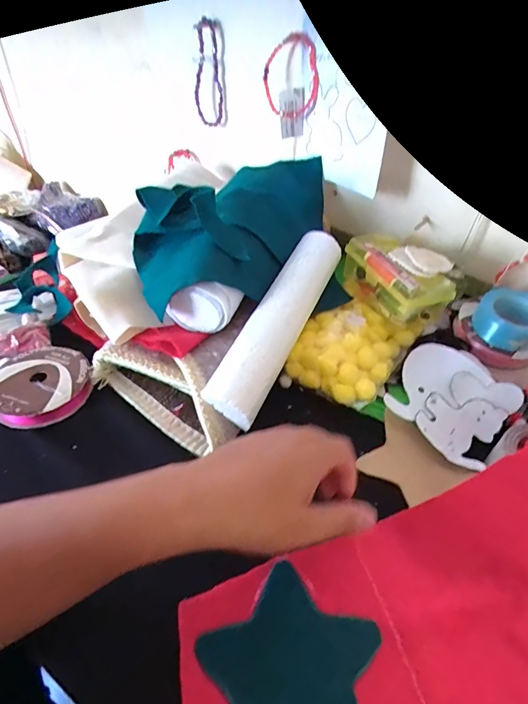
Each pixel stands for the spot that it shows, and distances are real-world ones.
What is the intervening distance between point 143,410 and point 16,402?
0.12 meters

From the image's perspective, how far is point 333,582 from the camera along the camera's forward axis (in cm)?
30.3

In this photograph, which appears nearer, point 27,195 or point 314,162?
point 314,162

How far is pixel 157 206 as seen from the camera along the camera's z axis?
0.49 m

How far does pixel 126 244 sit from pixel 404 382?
1.173 ft

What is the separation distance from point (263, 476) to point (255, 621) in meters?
0.11

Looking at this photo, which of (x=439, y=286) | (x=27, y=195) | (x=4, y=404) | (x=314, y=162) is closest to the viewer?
(x=4, y=404)

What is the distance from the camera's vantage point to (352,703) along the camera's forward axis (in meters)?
0.26

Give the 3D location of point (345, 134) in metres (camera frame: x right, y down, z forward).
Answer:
(0.100, -0.268, 0.505)

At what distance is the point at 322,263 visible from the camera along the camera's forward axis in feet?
1.51

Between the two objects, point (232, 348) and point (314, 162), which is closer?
point (232, 348)

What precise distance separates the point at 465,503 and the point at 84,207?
38.18 inches

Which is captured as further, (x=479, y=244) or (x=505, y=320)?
(x=479, y=244)

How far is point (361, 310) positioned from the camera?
0.47 meters

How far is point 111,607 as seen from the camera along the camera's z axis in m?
0.45

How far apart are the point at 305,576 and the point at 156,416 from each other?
19.8 centimetres

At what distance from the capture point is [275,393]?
0.45m

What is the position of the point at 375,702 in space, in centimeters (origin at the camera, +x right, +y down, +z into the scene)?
(6.9, 21.7, 25.4)

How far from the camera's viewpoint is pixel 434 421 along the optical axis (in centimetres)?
39.7

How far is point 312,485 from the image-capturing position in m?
0.27

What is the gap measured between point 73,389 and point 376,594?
1.068ft

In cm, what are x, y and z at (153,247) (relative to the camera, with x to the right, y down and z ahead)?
(-13.2, -12.5, 49.2)

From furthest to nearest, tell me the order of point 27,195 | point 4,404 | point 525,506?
point 27,195 > point 4,404 > point 525,506
